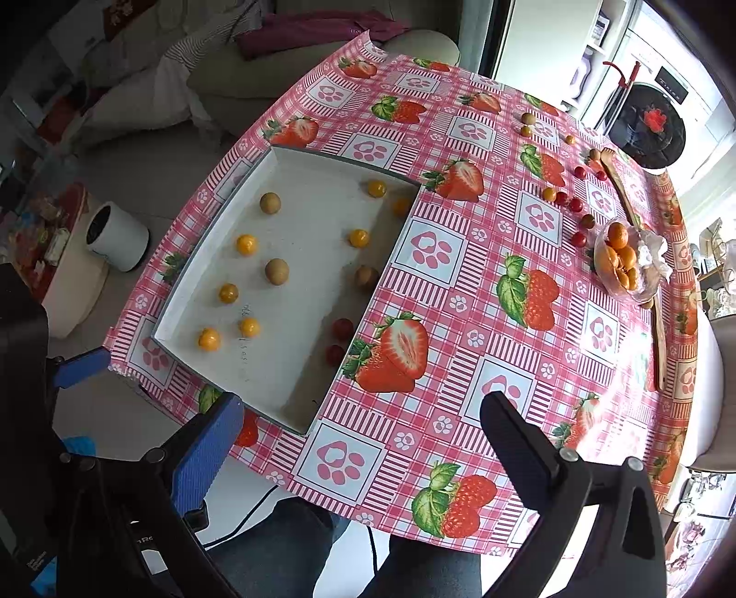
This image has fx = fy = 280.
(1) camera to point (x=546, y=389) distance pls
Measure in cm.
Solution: approx. 25.4cm
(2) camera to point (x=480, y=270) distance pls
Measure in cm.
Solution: approx. 29.4cm
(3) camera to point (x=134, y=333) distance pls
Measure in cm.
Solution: approx. 26.4cm
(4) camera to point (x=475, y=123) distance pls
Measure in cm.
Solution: approx. 35.9cm
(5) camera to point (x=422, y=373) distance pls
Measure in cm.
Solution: approx. 26.9cm
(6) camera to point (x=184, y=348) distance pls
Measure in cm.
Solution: approx. 28.1cm
